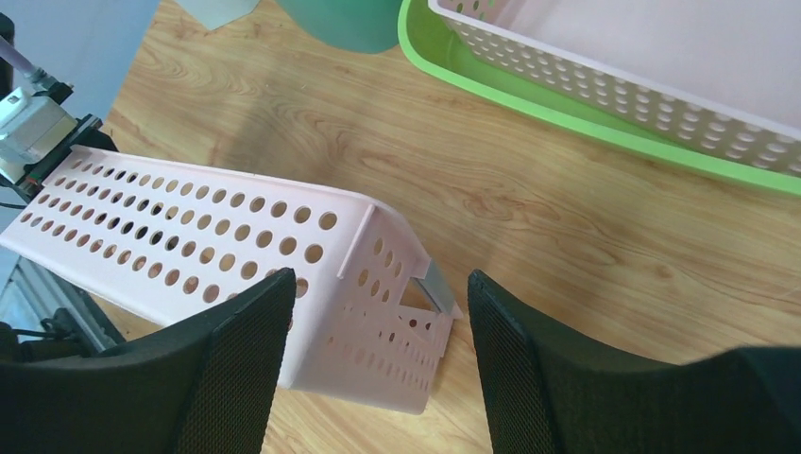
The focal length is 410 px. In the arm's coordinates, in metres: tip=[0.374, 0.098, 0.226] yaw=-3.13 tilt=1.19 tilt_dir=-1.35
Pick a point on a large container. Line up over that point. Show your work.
Large container: pixel (354, 24)
Going straight down, the gripper lands at: (505, 311)
Error right in the picture ≈ -0.120 m
Error up in the picture ≈ 0.284 m
Picture right, in the arm's axes = (cos(yaw), sin(yaw)) = (cos(-3.13), sin(-3.13)) = (-1.000, -0.012)
Picture up, in the arm's axes = (-sin(yaw), cos(yaw)) = (0.012, -1.000)
Move = error right × picture right + error up × picture up = -0.120 × (-1.000, -0.012) + 0.284 × (0.012, -1.000) = (0.123, -0.283) m
Goal = tip + move = (0.374, 0.098) + (0.123, -0.283) = (0.497, -0.185) m
Length of the move = √(0.123² + (-0.283)²) = 0.309 m
Lined up before moving (within 0.02 m)? 0.309 ≥ 0.02, so no
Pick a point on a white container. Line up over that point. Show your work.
White container: pixel (160, 232)
Going straight down, the gripper lands at: (505, 311)
Error right in the picture ≈ -0.133 m
Error up in the picture ≈ 0.032 m
Picture right, in the arm's axes = (cos(yaw), sin(yaw)) = (cos(-3.13), sin(-3.13)) = (-1.000, -0.012)
Picture up, in the arm's axes = (-sin(yaw), cos(yaw)) = (0.012, -1.000)
Move = error right × picture right + error up × picture up = -0.133 × (-1.000, -0.012) + 0.032 × (0.012, -1.000) = (0.133, -0.030) m
Goal = tip + move = (0.374, 0.098) + (0.133, -0.030) = (0.507, 0.068) m
Length of the move = √(0.133² + (-0.030)²) = 0.136 m
Lined up before moving (within 0.02 m)? 0.136 ≥ 0.02, so no
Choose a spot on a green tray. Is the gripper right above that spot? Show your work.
Green tray: pixel (434, 51)
Going straight down, the gripper lands at: (505, 311)
Error right in the picture ≈ -0.037 m
Error up in the picture ≈ 0.227 m
Picture right, in the arm's axes = (cos(yaw), sin(yaw)) = (cos(-3.13), sin(-3.13)) = (-1.000, -0.012)
Picture up, in the arm's axes = (-sin(yaw), cos(yaw)) = (0.012, -1.000)
Move = error right × picture right + error up × picture up = -0.037 × (-1.000, -0.012) + 0.227 × (0.012, -1.000) = (0.040, -0.227) m
Goal = tip + move = (0.374, 0.098) + (0.040, -0.227) = (0.414, -0.129) m
Length of the move = √(0.040² + (-0.227)²) = 0.230 m
Lined up (within 0.02 m)? 0.230 ≥ 0.02, so no
